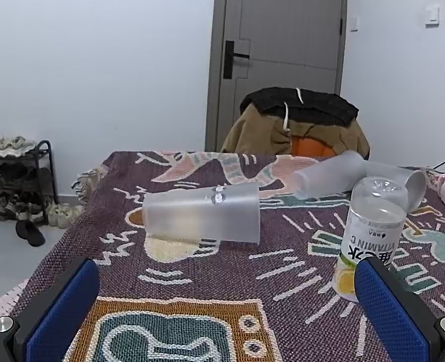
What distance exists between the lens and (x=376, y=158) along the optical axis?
155.2cm

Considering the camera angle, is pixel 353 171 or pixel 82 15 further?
pixel 82 15

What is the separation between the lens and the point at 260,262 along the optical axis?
1.224 feet

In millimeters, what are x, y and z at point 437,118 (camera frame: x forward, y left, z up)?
(1067, -931, 261)

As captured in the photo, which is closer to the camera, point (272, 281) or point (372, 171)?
point (272, 281)

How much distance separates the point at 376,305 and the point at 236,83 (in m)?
1.86

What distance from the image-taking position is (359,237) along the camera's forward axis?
280 millimetres

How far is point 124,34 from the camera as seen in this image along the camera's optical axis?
63.66 inches

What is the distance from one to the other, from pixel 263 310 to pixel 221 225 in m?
0.13

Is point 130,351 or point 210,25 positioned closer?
point 130,351

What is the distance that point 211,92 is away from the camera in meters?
1.83

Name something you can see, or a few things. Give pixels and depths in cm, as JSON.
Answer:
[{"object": "jacket", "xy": [297, 127], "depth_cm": 125.4}, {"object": "frosted plastic cup", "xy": [201, 212], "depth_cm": 38.7}]

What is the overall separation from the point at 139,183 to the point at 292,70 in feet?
5.23

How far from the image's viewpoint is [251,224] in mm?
381

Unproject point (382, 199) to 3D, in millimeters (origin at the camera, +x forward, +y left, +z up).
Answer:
(266, -154, -19)

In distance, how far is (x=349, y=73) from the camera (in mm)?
1802

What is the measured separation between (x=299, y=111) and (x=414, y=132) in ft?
1.92

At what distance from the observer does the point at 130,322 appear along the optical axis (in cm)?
25.8
